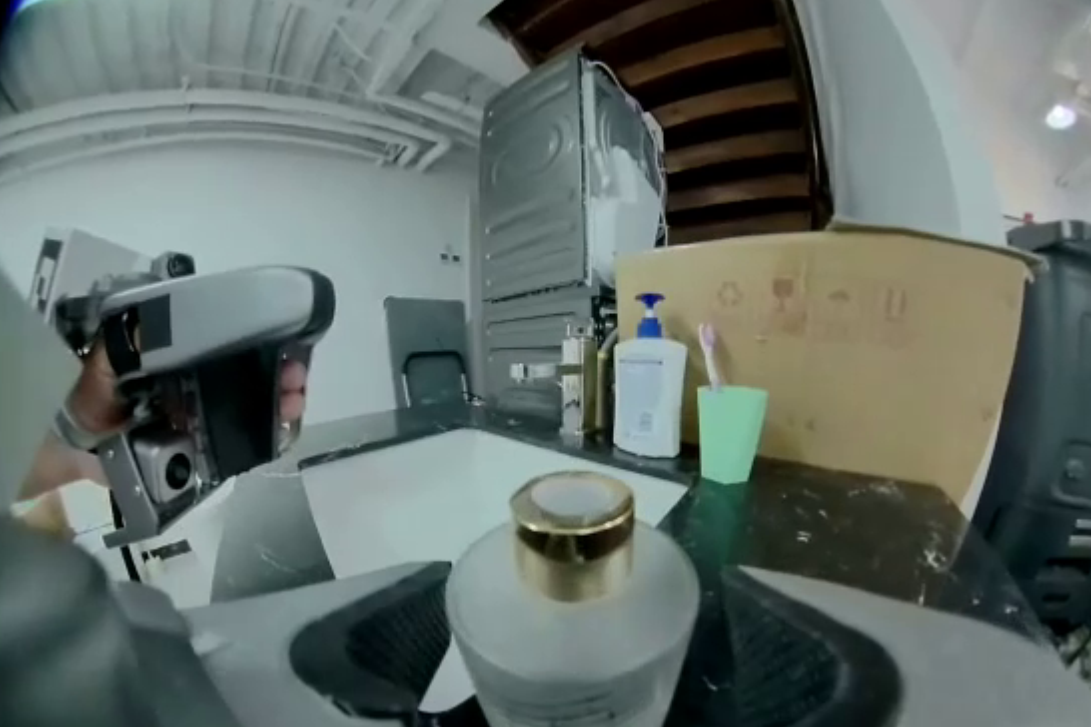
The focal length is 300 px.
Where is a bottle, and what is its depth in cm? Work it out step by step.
Location: (650, 364)
Opposite edges: (616, 373), (684, 377)
Size in pixels = sqrt((684 - 616)^2 + (377 - 373)^2) = 68 px
True size ≈ 8.4 cm
Depth = focal length * true size / size in pixels = 300 * 8.4 / 68 = 37.1 cm
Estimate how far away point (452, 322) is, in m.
2.381
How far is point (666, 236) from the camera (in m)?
1.078
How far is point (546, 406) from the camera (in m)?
0.980
